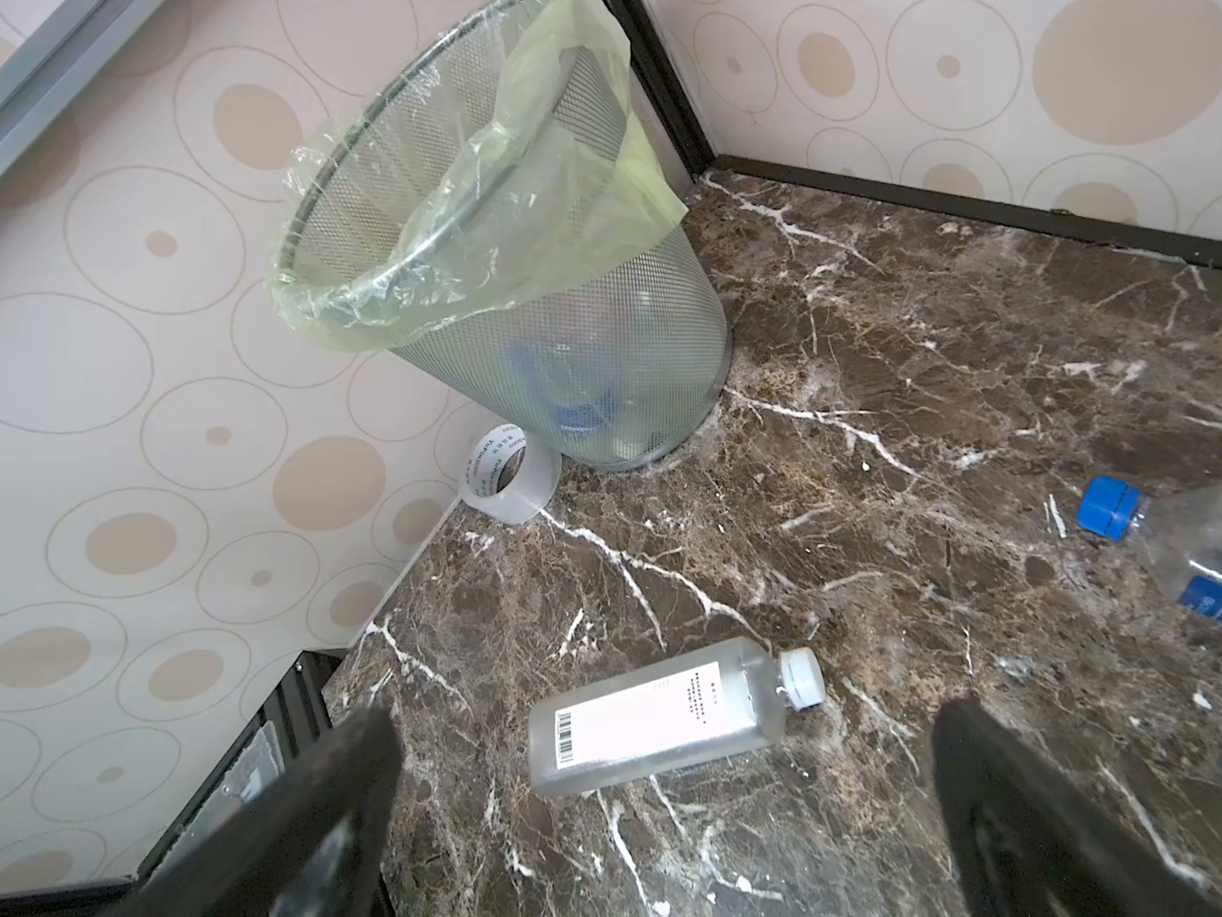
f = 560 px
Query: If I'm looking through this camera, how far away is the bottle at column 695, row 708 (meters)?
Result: Maybe 0.341 meters.
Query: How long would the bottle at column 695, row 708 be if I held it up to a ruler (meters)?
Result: My estimate is 0.204 meters.
